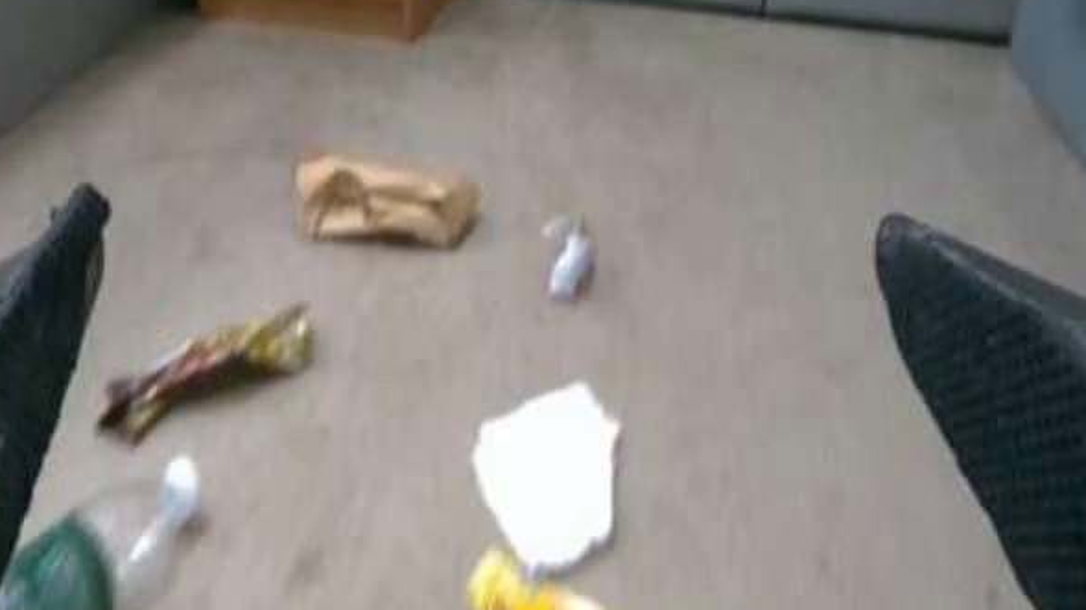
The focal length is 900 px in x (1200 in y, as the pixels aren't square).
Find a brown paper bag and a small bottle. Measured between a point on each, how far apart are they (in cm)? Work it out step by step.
Brown paper bag: pixel (351, 198), depth ≈ 95.2 cm
Small bottle: pixel (93, 572), depth ≈ 55.7 cm
Difference across the image ≈ 23.3 cm
Depth difference = 95.2 - 55.7 = 39.5 cm
Straight-line distance = √(difference across the image² + depth difference²) = √(23.3² + 39.5²) = 45.9 cm
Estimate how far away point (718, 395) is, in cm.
76.3
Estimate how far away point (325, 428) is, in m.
0.72
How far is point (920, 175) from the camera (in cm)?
109.3
